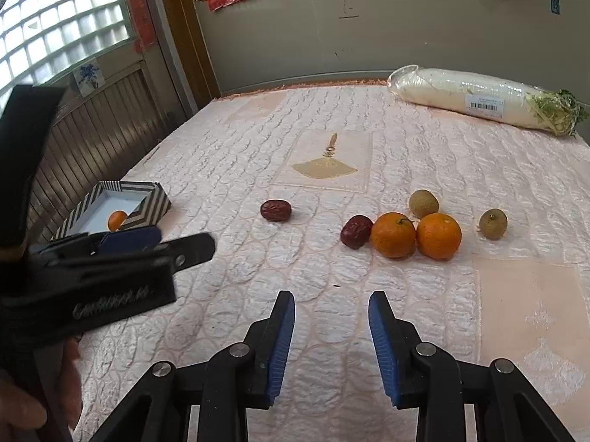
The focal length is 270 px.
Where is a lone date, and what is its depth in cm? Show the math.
Location: (276, 210)
Endpoints: (259, 210), (291, 211)
Apparent span = √((291 - 259)² + (211 - 210)²) = 32 px
Physical span ≈ 3.0 cm
Distance from the camera = focal length × physical span / apparent span = 270 × 3.0 / 32 = 25.3 cm
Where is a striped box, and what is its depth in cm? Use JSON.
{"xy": [151, 207], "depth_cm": 26.0}
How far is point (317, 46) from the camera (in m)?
0.589
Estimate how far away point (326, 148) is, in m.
0.321
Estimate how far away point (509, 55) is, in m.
0.439
